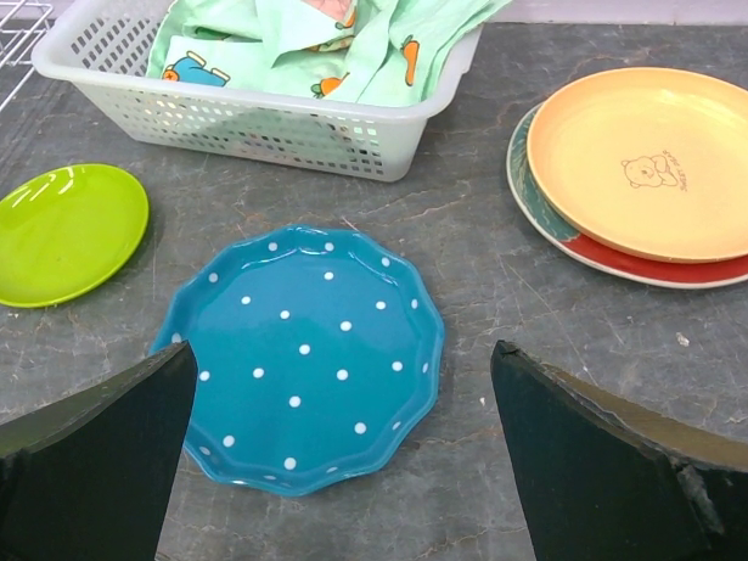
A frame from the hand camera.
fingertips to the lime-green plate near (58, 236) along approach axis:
23.9 centimeters
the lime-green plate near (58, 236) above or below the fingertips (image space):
Above
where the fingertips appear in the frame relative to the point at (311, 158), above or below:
Below
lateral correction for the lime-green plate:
Left
